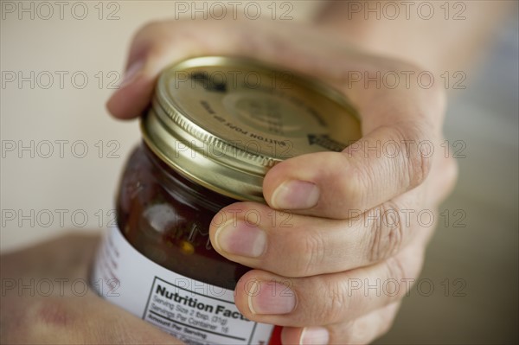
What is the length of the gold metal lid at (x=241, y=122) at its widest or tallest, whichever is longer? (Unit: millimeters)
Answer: 66mm, roughly.
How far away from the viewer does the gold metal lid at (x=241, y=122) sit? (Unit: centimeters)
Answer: Somewhere near 27.3cm.
